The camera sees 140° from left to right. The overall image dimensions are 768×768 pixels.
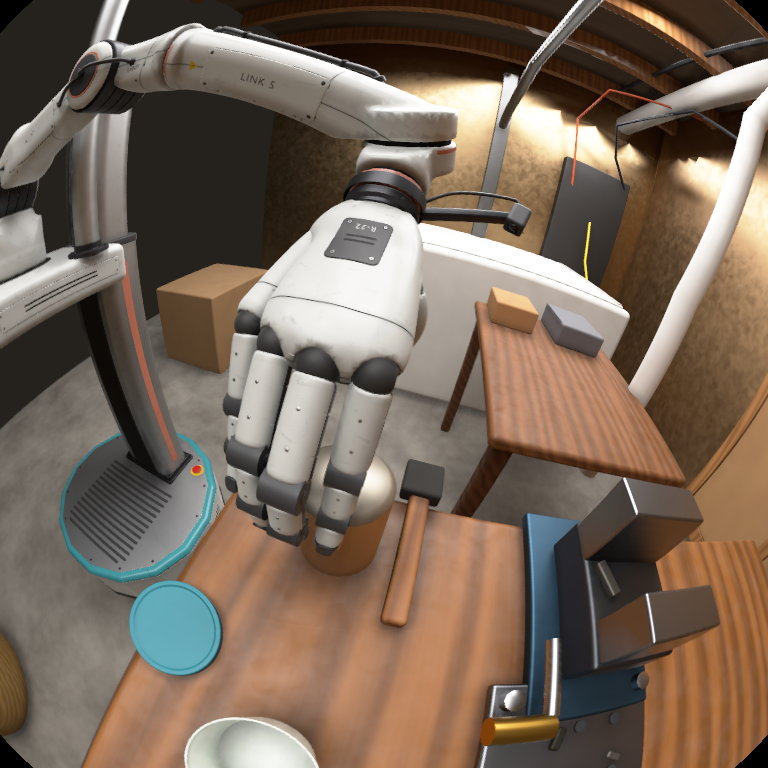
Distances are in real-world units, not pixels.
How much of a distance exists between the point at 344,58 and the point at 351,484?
340.1 centimetres

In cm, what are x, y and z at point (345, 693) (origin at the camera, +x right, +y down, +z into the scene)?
(-3.5, 28.1, 18.4)

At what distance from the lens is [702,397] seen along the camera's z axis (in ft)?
3.913

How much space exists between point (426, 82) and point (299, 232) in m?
1.898

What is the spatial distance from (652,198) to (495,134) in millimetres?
1590

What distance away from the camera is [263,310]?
0.170m

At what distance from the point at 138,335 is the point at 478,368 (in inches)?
61.81

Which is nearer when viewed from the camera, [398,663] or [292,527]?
[292,527]

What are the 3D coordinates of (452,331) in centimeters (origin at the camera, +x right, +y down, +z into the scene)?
(36.1, -27.7, 161.1)

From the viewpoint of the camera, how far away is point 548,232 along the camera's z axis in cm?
219.8

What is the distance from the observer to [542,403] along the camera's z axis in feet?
2.321

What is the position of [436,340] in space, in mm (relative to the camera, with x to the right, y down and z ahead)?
(282, -234, 1659)

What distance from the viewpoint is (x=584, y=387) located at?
823 mm

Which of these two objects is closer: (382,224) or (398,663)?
(382,224)

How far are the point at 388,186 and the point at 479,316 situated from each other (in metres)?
1.023

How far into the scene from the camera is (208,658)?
0.175 m

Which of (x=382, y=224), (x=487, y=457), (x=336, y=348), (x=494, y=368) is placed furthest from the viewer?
(x=494, y=368)

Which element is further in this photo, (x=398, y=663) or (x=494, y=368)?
(x=494, y=368)

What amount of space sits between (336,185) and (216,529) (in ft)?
9.700

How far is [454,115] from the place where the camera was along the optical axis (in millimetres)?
188

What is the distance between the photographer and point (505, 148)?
6.101 feet

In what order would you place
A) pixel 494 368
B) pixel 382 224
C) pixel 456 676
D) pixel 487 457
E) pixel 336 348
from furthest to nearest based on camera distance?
pixel 494 368 → pixel 487 457 → pixel 456 676 → pixel 382 224 → pixel 336 348

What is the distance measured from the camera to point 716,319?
1112mm
